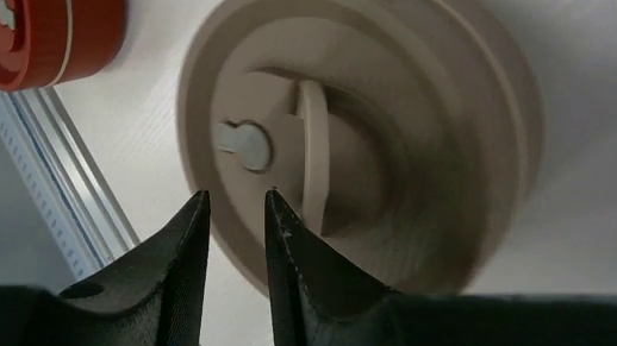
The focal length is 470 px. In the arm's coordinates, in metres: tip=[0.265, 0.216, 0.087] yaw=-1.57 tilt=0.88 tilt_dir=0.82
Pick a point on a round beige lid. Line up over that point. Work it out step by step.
Round beige lid: at (363, 92)
Spot straight below the gripper: (262, 186)
Error right in the image ≈ 0.033 m
Error up in the image ≈ 0.038 m
Image right, in the arm's axes = (cos(yaw), sin(yaw)) = (cos(-1.57), sin(-1.57)) = (0.001, -1.000)
Image up, in the arm's axes = (-sin(yaw), cos(yaw)) = (1.000, 0.001)
Move = error right · image right + error up · image up = 0.033 · (0.001, -1.000) + 0.038 · (1.000, 0.001) = (0.038, -0.033) m
New position = tip + move = (0.265, 0.216) + (0.038, -0.033) = (0.303, 0.183) m
Distance to move = √(0.038² + (-0.033)²) = 0.050 m
Already lined up (within 0.02 m)? 0.050 ≥ 0.02, so no
